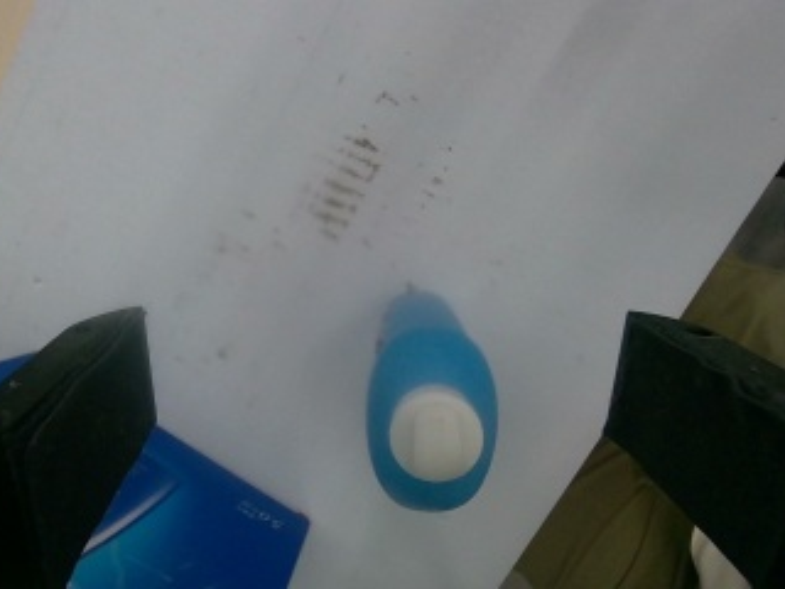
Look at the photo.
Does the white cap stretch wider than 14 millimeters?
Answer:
yes
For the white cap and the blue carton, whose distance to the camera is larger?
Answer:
That's the blue carton.
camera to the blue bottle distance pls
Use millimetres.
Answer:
Estimated at 192 millimeters.
